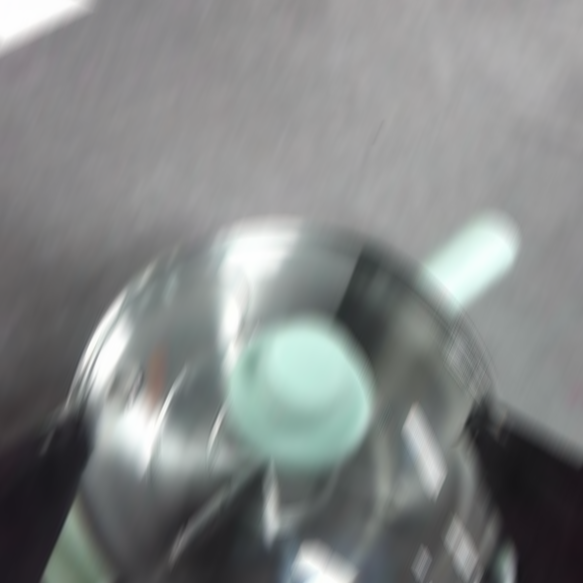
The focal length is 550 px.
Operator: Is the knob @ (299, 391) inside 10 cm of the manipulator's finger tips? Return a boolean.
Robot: true
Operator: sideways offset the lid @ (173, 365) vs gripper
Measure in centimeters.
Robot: 4.4 cm to the left
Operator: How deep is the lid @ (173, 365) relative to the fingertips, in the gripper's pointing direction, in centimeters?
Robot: 9.4 cm
